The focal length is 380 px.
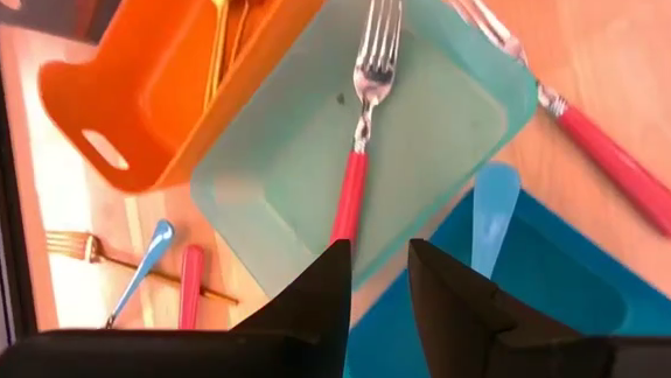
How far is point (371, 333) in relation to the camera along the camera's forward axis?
0.272 meters

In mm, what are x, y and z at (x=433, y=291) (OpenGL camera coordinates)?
(21, -22, -82)

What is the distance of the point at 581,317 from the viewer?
0.736 ft

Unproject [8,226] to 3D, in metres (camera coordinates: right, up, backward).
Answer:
(-0.339, -0.039, -0.394)

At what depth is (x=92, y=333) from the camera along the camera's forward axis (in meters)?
0.035

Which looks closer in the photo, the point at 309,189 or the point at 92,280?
the point at 309,189

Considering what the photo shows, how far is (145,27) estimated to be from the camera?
0.307 meters

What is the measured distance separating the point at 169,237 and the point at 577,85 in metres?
0.317

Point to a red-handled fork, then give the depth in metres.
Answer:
(362,149), 0.254 metres

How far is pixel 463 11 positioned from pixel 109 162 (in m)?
0.266

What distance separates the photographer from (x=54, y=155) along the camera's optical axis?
386mm

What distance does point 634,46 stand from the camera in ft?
0.709

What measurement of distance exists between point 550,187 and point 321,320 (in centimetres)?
21.9

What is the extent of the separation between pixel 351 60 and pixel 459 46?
7.9cm

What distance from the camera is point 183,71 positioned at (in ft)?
1.069

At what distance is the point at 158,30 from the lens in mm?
317

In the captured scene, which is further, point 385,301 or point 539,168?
point 385,301

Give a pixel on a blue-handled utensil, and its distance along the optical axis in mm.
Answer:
(491, 212), 178 mm

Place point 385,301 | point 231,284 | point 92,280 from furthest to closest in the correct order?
point 92,280 > point 231,284 > point 385,301
